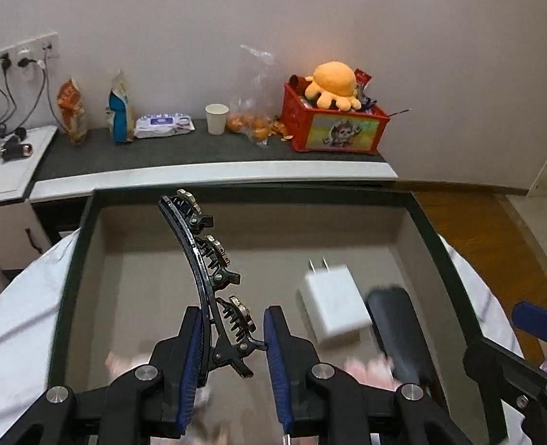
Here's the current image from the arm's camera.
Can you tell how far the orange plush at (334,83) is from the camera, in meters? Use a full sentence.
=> In camera coordinates, the orange plush at (334,83) has a depth of 0.859 m.
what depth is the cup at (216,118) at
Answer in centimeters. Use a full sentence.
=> From the lens, the cup at (216,118) is about 91.6 cm away.
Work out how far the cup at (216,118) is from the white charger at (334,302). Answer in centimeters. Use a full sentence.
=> The straight-line distance between the cup at (216,118) and the white charger at (334,302) is 84.0 cm.
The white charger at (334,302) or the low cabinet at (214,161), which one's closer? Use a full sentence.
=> Between the low cabinet at (214,161) and the white charger at (334,302), the one that comes first in depth is the white charger.
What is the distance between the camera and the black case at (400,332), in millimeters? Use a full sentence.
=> Looking through the camera, the black case at (400,332) is about 208 mm away.
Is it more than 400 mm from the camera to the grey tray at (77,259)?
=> no
